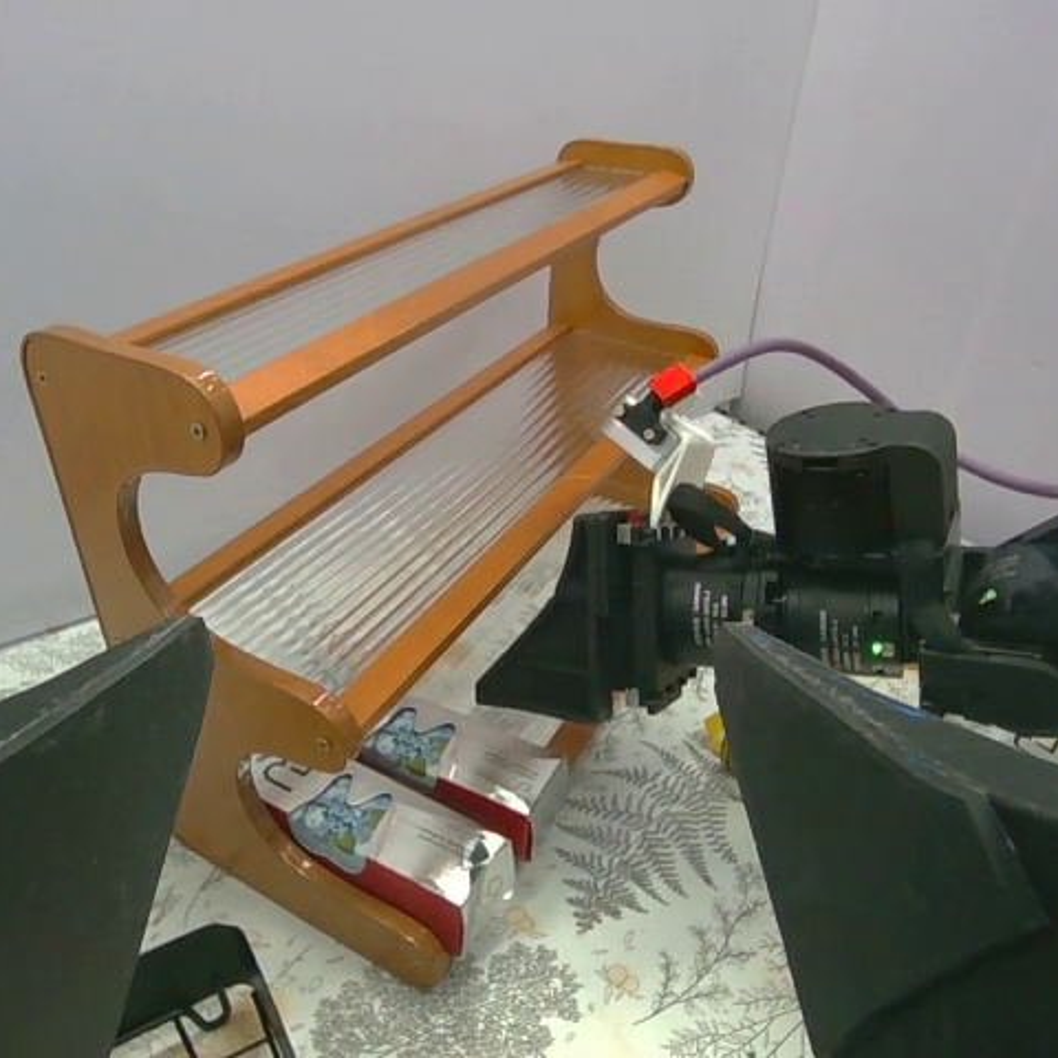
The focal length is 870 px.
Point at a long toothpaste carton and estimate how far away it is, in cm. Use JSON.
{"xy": [408, 849], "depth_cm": 41.8}
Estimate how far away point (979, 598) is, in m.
0.340
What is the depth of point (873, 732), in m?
0.094
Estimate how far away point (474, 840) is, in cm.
42.1
